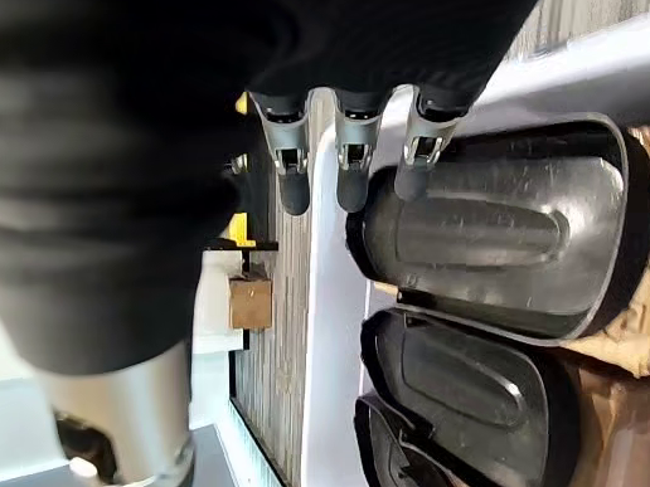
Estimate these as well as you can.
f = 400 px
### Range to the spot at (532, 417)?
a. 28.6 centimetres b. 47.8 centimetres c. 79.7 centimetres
a.

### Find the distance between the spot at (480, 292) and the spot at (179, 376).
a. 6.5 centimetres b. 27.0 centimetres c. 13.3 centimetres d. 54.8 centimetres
b.

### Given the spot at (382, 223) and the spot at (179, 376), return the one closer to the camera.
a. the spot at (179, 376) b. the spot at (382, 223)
a.

